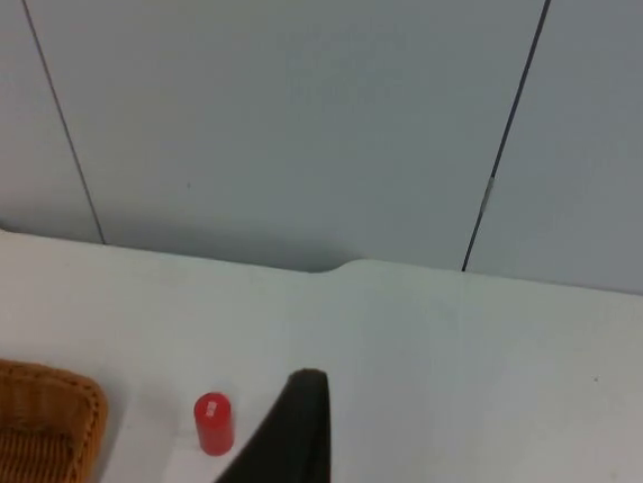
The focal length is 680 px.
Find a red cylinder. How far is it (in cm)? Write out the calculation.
Position in the image: (214, 423)
Edges: (196, 427), (232, 421)
Apparent size = √((232 − 196)² + (427 − 421)²) = 36 px
Real size ≈ 2.9 cm
Distance = focal length × real size ÷ apparent size = 680 × 2.9 ÷ 36 = 54.8 cm
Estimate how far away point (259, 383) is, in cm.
63.9
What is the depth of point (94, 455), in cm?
52.9
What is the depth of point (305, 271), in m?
0.731
